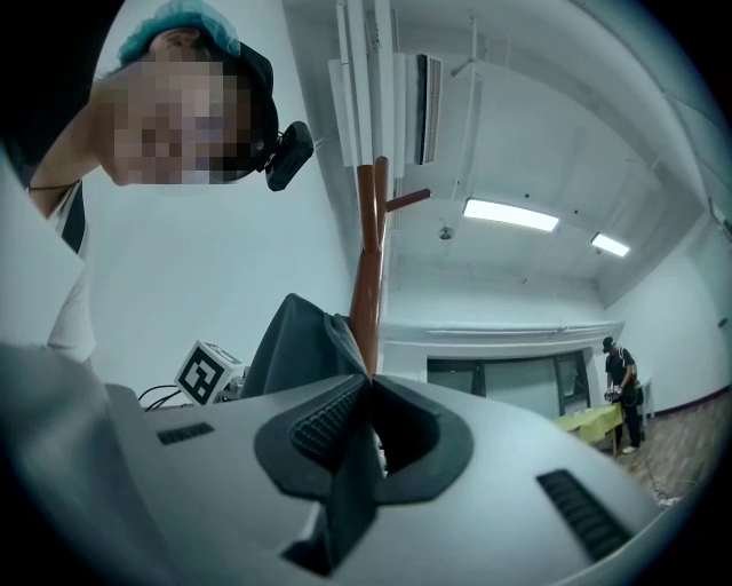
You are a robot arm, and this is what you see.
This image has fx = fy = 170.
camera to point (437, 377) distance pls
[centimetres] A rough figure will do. 202
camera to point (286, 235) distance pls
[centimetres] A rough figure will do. 87
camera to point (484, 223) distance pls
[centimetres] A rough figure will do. 187
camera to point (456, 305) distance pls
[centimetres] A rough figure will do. 216
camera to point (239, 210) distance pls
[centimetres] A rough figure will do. 54
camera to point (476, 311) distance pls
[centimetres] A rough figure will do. 208
